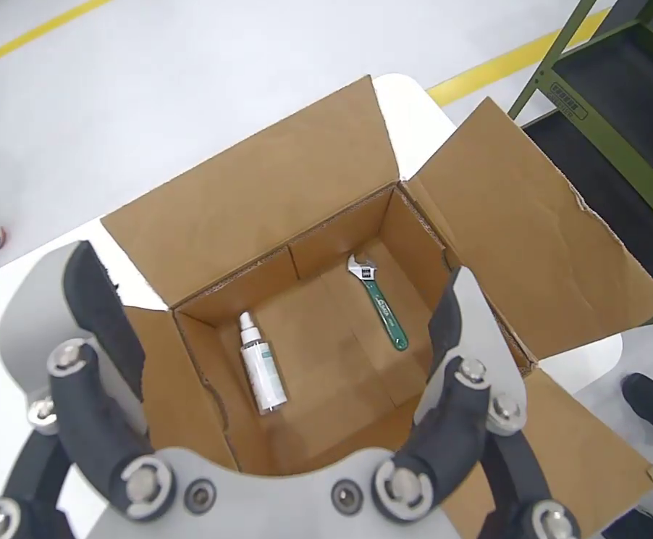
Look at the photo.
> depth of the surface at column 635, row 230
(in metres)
Roughly 1.059 m
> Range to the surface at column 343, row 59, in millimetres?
Roughly 1394 mm
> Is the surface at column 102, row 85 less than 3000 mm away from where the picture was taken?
Yes
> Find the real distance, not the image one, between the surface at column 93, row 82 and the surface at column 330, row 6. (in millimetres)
Roughly 1125 mm
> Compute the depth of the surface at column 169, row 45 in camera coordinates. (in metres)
Roughly 1.416 m
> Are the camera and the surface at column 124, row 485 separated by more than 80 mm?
No
